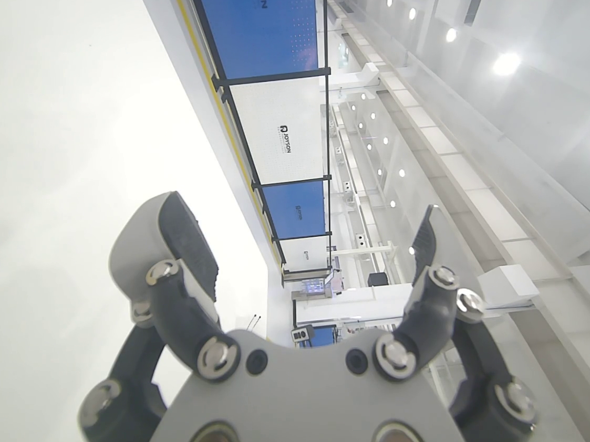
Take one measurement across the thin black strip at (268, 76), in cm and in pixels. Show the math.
Physical span ≈ 101.5 cm
Edge pixels: (215, 83), (330, 70)
Span in the image = sqrt((330 - 215)^2 + (83 - 70)^2) = 116 px
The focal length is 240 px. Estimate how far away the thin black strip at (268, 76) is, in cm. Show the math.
Depth = focal length * physical span / span in the image = 240 * 101.5 / 116 = 210.0 cm
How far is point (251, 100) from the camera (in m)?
2.16
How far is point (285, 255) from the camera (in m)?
4.03
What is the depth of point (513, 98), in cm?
266.9
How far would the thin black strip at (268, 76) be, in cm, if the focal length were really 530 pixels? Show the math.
Depth = focal length * physical span / span in the image = 530 * 101.5 / 116 = 463.8 cm
